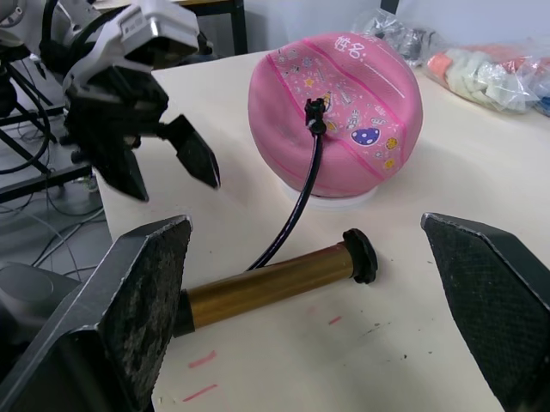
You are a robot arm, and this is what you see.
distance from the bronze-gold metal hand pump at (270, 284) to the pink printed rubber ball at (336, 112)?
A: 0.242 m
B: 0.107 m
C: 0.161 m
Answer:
C
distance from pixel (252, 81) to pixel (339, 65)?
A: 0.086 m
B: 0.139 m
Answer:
A
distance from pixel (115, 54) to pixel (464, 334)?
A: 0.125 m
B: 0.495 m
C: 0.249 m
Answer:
C
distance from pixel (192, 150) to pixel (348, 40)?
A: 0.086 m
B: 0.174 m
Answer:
B
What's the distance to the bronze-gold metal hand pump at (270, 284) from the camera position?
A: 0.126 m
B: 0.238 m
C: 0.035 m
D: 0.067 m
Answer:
B
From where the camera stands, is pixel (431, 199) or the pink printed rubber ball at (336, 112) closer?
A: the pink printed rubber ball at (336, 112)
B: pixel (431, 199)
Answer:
A
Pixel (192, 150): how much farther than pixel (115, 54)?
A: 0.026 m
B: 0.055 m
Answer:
B
